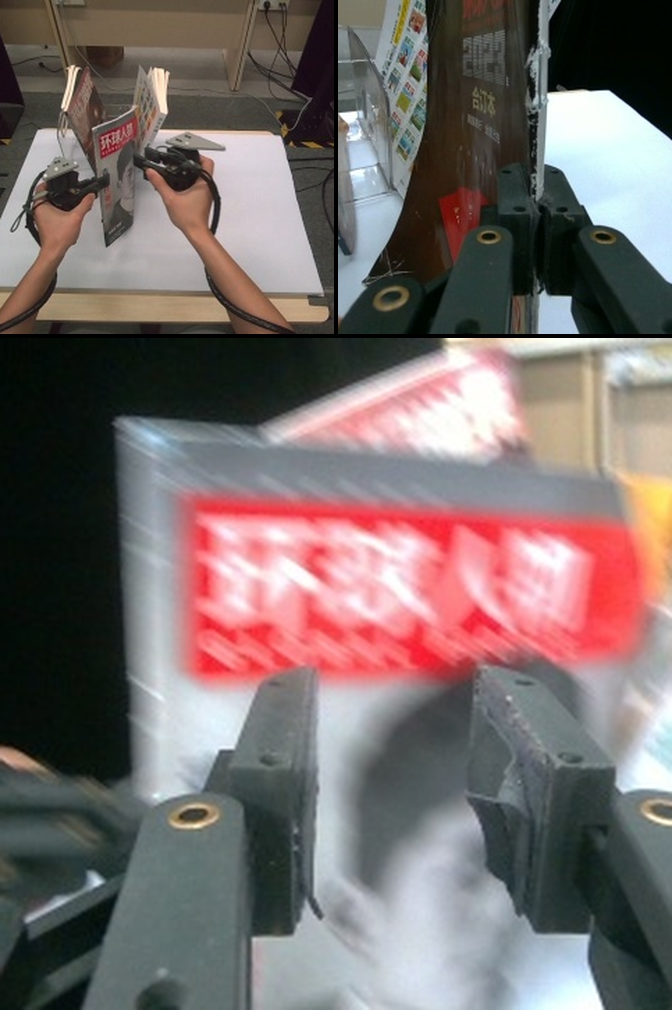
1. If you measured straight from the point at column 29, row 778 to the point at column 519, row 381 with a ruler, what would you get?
66.9 inches
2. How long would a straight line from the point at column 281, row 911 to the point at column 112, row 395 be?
44.2 inches
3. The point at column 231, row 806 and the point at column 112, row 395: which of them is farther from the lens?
the point at column 112, row 395
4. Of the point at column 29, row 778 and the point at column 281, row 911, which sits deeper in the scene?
the point at column 29, row 778
